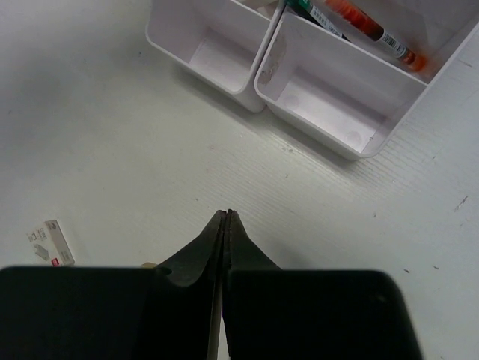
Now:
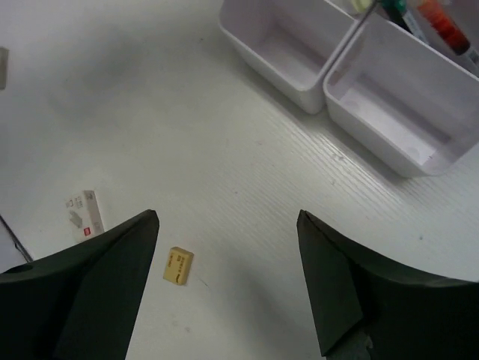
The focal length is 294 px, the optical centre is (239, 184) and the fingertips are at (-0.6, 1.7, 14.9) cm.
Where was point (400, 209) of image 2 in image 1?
[352, 191]
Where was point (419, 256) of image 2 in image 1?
[375, 232]
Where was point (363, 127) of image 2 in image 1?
[301, 122]
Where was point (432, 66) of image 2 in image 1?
[349, 55]
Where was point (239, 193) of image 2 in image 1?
[200, 199]
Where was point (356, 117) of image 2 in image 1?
[292, 114]
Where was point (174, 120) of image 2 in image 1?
[124, 137]
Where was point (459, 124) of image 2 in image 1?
[390, 104]
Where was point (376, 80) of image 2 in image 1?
[310, 71]
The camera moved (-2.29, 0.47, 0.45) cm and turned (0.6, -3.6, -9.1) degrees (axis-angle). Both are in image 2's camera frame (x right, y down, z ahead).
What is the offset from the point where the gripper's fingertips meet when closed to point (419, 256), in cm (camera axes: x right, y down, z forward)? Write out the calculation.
Same point in image 1: (375, 232)
Lens distortion: small
Without the rotation = (375, 232) rotated by (-0.6, 3.6, 9.1) degrees = (388, 260)
Shift in x = 388 - 419 = -31 px
Pixels from centre = 388 - 239 = 149 px
Depth = (focal length * move right - pixels from centre * move ahead) / shift = (294 * (-2.29) - 149 * 0.45) / (-31) = (-673.26 - 67.05) / (-31) = -740.31 / (-31) = 23.9 cm
Right of the camera ~ 14.8 cm
Down from the camera ~ 5.9 cm
Offset = (right, down, depth) - fingertips = (14.8, 5.9, 23.9) - (-0.6, 1.7, 14.9) = (15.4, 4.2, 9.0) cm
Between the fingers? no
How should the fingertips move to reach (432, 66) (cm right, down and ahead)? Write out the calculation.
Same point in image 1: (349, 55)
Lens distortion: small
Without the rotation = (349, 55) rotated by (-0.6, 3.6, 9.1) degrees = (389, 76)
Shift in x = 389 - 432 = -43 px
Pixels from centre = 389 - 239 = 150 px
Depth = (focal length * move right - pixels from centre * move ahead) / shift = (294 * (-2.29) - 150 * 0.45) / (-43) = (-673.26 - 67.5) / (-43) = -740.76 / (-43) = 17.2 cm
Right of the camera ~ 11.5 cm
Down from the camera ~ -7.0 cm
Offset = (right, down, depth) - fingertips = (11.5, -7.0, 17.2) - (-0.6, 1.7, 14.9) = (12.1, -8.7, 2.3) cm
Between the fingers? no
